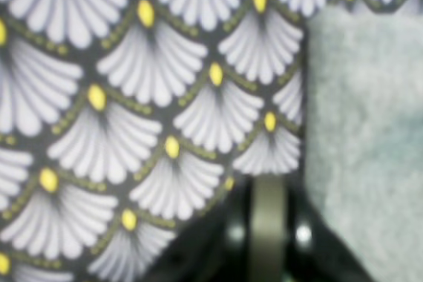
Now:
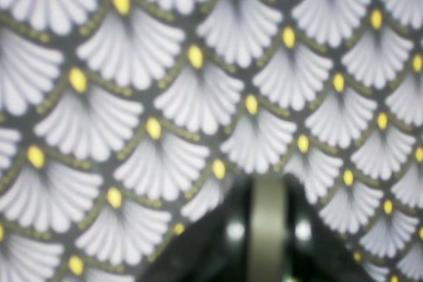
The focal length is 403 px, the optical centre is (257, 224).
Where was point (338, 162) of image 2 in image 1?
[101, 202]
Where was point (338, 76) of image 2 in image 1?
[86, 90]
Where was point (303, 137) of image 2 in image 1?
[36, 172]
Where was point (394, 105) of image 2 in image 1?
[180, 127]
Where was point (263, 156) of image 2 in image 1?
out of view
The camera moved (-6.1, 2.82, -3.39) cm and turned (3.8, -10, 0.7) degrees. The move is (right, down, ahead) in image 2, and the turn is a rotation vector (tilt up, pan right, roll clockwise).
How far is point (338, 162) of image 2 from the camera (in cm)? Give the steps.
Match in image 1: (101, 202)
Lens distortion: small
With the camera's turn undone = (101, 202) rotated by (-3.8, 10, -0.7) degrees = (178, 231)
Parallax in x = 178 − 338 = -160 px
Pixels from centre = 178 − 257 = -79 px
Depth = (focal length × move right − pixels from centre × move ahead) / parallax = (403 × (-6.1) − (-79) × (-3.39)) / (-160) = (-2458.3 − 267.81) / (-160) = -2726.11 / (-160) = 17.0 cm
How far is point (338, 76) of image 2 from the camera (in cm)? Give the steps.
Match in image 1: (86, 90)
Lens distortion: small
With the camera's turn undone = (86, 90) rotated by (-3.8, 10, -0.7) degrees = (165, 127)
Parallax in x = 165 − 338 = -173 px
Pixels from centre = 165 − 257 = -92 px
Depth = (focal length × move right − pixels from centre × move ahead) / parallax = (403 × (-6.1) − (-92) × (-3.39)) / (-173) = (-2458.3 − 311.88) / (-173) = -2770.18 / (-173) = 16.0 cm
